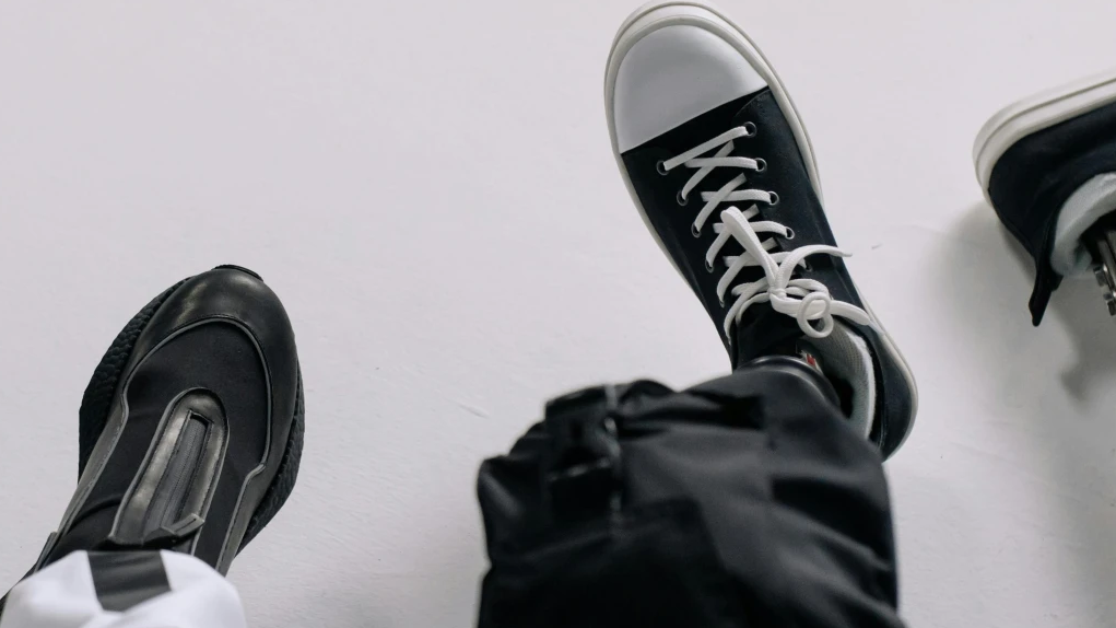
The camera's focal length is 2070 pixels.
I'd like the distance from the camera to the black high-top sneaker at column 747, row 207. I need it in cm.
115.5 centimetres
Let me know the depth of the black leather shoe at column 181, row 431. I need it in cm.
104.5 centimetres
Guess how far the white shoelace at column 749, row 243 is from the lens. I need it in cm.
113.1 centimetres
Report the depth value at the spot at pixel column 357, row 450. I need it in cm.
117.8 centimetres
From the camera, how far is the spot at pixel column 399, row 506 (cm)?
116.1 centimetres
